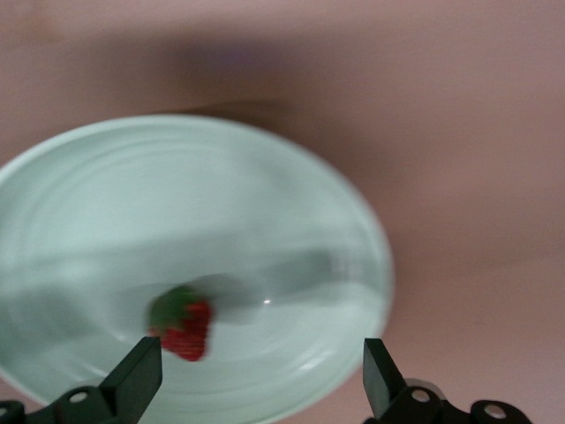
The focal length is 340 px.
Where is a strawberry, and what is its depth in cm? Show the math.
Pixel: (181, 314)
Opposite edges: (173, 353), (186, 285)
Size in pixels = sqrt((186 - 173)^2 + (353 - 285)^2) = 69 px
Actual size ≈ 3.4 cm
Distance from the camera = focal length * actual size / size in pixels = 340 * 3.4 / 69 = 16.8 cm
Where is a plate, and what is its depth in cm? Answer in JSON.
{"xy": [124, 209], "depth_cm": 16.2}
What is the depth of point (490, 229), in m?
0.198
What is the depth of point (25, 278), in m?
0.163
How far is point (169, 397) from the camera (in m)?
0.214
